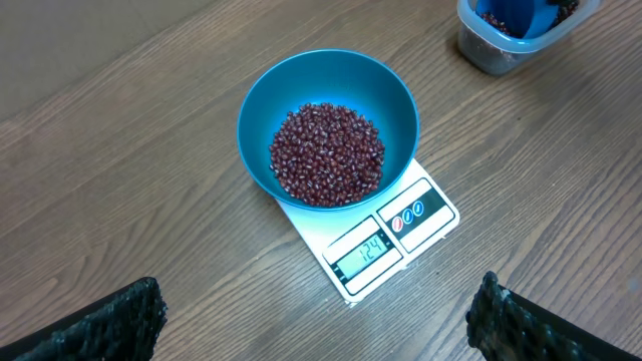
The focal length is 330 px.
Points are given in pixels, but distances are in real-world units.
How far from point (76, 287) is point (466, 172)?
0.47 metres

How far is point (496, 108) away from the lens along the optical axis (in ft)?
1.34

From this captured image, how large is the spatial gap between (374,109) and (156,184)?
0.28 metres

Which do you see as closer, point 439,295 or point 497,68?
point 439,295

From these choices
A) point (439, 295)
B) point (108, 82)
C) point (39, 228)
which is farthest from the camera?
point (108, 82)

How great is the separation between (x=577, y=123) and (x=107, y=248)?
0.58m

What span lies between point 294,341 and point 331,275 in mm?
77

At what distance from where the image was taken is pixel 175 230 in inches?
14.95

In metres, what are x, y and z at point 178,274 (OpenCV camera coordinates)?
(-0.161, 0.103, 0.361)

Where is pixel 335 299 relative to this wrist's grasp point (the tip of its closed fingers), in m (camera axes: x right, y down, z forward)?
(0.015, 0.090, 0.246)

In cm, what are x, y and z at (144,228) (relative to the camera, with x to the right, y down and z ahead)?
(-21.0, 5.5, 38.3)

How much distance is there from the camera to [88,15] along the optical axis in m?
0.42

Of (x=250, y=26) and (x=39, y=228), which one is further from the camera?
(x=250, y=26)

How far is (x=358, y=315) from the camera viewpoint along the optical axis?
13.15 inches

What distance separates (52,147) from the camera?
1.419ft

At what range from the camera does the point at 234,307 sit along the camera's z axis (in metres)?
0.34

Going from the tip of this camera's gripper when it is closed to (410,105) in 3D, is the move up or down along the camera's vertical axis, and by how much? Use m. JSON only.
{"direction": "up", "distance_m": 0.104}

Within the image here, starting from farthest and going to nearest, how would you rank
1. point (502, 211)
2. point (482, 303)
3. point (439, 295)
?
point (502, 211), point (439, 295), point (482, 303)

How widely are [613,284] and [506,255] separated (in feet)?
0.35

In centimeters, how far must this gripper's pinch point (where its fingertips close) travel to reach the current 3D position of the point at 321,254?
24.8

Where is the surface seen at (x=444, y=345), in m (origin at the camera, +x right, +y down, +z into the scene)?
(0.121, 0.162, 0.320)

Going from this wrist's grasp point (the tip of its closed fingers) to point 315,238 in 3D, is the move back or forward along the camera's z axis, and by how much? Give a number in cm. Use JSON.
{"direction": "forward", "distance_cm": 25.0}

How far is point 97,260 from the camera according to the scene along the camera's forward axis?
37.3cm

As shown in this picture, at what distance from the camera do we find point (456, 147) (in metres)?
0.39

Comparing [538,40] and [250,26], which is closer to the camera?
[538,40]

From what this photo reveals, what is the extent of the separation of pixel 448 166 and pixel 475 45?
154 millimetres

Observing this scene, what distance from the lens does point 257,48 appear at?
0.47 meters
